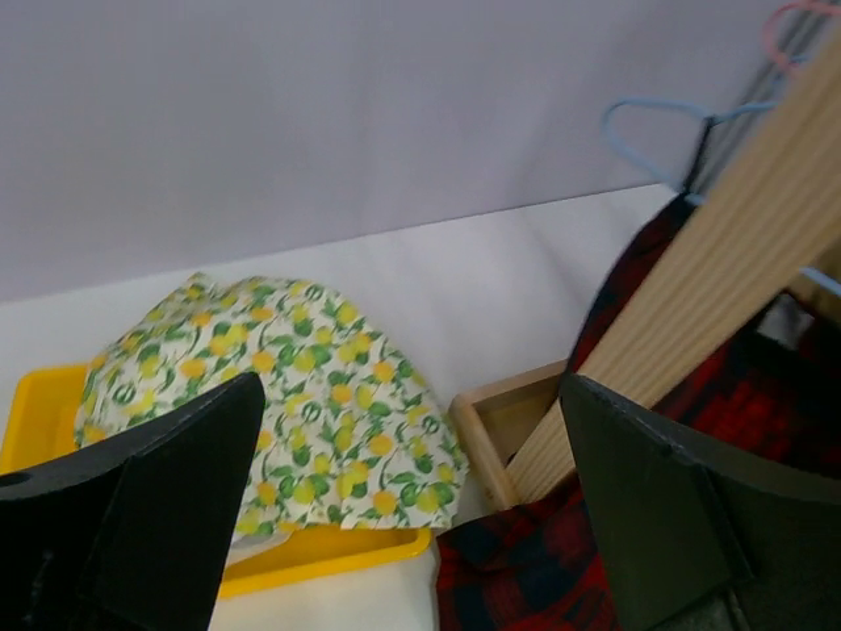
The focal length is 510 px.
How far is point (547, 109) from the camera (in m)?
0.684
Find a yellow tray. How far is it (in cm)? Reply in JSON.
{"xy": [33, 408], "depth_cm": 49.2}
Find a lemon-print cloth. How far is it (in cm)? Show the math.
Pixel: (302, 395)
Edge pixels: (136, 325), (450, 522)
Apparent size = √((450 − 136)² + (522 − 325)²) = 371 px
Actual size ≈ 38.0 cm
Distance from the camera = focal length × actual size / apparent size = 510 × 38.0 / 371 = 52.2 cm
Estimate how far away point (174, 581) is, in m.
0.095
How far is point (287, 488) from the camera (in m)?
0.499
